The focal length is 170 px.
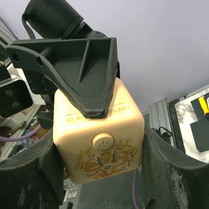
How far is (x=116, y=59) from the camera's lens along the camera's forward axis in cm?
14.5

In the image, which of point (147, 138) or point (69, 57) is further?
point (69, 57)

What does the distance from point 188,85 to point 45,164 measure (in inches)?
28.92

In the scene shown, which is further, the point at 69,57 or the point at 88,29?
the point at 88,29

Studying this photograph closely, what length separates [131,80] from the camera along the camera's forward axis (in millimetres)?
731

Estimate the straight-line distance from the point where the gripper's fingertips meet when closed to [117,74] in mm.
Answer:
64

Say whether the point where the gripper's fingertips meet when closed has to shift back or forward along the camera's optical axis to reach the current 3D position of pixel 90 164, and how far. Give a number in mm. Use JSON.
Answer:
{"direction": "back", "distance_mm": 34}

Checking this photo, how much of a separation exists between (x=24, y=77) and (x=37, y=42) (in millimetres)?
73

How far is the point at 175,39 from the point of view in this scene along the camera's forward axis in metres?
0.59

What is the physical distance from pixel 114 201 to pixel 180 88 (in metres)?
0.53

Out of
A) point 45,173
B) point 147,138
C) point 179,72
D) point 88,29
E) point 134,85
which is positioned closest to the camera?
point 45,173

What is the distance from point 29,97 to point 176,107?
607 mm

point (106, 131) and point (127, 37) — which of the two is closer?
point (106, 131)

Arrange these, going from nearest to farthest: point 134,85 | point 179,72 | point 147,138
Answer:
point 147,138
point 179,72
point 134,85

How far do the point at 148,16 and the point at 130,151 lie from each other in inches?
21.91

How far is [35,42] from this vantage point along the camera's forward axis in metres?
0.16

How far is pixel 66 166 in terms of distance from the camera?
113mm

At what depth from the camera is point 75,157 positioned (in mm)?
108

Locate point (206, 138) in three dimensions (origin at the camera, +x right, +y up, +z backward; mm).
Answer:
(303, -102, -486)

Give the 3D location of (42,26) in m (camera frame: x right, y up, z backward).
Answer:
(-0.081, 0.102, -0.227)

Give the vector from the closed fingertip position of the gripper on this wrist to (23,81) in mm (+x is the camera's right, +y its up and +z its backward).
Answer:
(-103, 49, -67)

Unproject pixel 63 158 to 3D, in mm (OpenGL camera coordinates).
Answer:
(-25, -34, -109)

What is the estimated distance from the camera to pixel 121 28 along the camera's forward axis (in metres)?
0.59

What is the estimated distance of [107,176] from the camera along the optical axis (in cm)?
12.8

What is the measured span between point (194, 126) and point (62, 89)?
53.3 centimetres

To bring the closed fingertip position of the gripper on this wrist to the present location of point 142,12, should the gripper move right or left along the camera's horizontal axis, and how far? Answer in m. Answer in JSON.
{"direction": "right", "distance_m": 0.121}

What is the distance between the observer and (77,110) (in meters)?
0.11
